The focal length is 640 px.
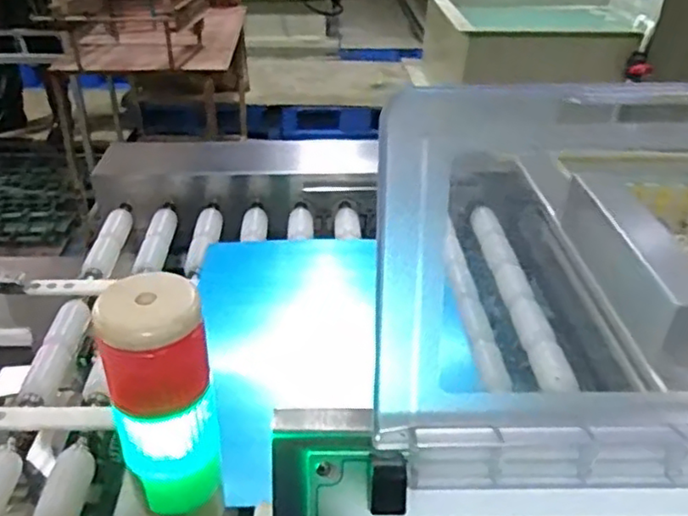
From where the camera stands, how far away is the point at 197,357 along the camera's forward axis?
0.294 meters

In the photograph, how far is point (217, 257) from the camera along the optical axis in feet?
3.415

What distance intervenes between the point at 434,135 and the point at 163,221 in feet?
1.687

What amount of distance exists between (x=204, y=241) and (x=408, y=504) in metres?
0.816

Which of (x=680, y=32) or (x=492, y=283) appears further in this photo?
(x=680, y=32)

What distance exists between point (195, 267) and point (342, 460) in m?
0.739

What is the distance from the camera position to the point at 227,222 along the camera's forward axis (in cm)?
115.7

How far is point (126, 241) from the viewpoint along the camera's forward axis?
1.142 meters

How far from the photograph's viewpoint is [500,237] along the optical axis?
1089 mm

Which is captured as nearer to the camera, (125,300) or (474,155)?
(125,300)

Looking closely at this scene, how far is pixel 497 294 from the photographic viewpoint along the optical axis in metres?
1.023

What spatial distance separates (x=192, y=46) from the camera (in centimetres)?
276.0

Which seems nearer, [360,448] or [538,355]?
[360,448]

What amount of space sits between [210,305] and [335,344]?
0.720 feet

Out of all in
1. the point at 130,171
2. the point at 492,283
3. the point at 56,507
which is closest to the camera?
the point at 56,507

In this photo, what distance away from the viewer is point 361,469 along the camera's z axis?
13.39 inches

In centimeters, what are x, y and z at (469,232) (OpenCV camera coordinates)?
(23.2, -4.7, 120.5)

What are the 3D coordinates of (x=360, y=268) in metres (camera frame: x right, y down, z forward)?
(0.026, 0.018, 1.083)

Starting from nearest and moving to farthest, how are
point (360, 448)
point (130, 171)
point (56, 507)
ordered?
point (360, 448) → point (56, 507) → point (130, 171)

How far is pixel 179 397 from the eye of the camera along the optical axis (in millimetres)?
294

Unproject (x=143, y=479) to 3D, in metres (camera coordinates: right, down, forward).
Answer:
(-0.102, 0.112, 0.321)

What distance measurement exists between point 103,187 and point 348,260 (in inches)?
19.24

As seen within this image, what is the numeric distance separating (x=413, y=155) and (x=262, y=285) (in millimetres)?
373
